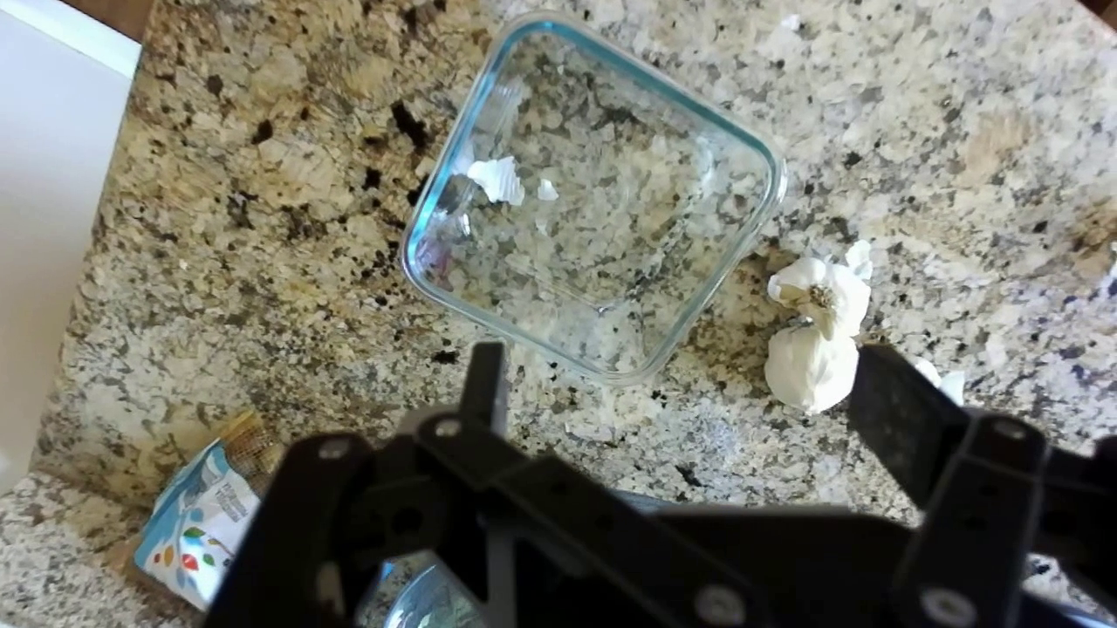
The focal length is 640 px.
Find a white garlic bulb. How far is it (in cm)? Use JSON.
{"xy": [812, 363], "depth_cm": 40.0}
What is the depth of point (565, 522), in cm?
8.5
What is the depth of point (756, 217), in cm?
39.2
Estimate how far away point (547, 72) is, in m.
0.364
